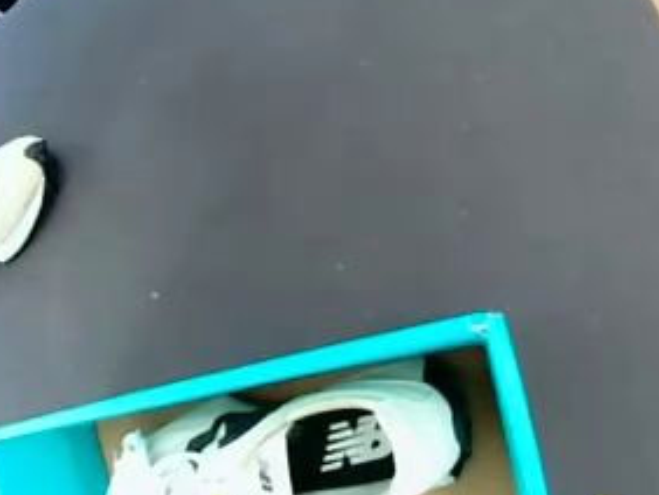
Operator: What's the as-the-crow-flies distance from the spot at pixel [1, 400] to the spot at pixel [604, 384]? (in m) Format: JSON
Robot: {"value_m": 0.614}
Operator: In this image, which is closer: the spot at pixel [547, 267] or the spot at pixel [1, 400]? Format: JSON
Robot: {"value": "spot at pixel [547, 267]"}
Operator: What is the distance between the camera and the spot at pixel [540, 255]? (in m) Format: JSON
Robot: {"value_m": 0.334}
Operator: Is distance camera to the spot at pixel [604, 384] smaller than 0.4 m? Format: JSON
Robot: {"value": true}
Operator: nearer the camera? the spot at pixel [536, 82] or the spot at pixel [169, 31]
Format: JSON
Robot: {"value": "spot at pixel [536, 82]"}
Operator: Along the viewing direction, how far away is the spot at pixel [157, 215]? (in m) Format: JSON
Robot: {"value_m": 0.434}
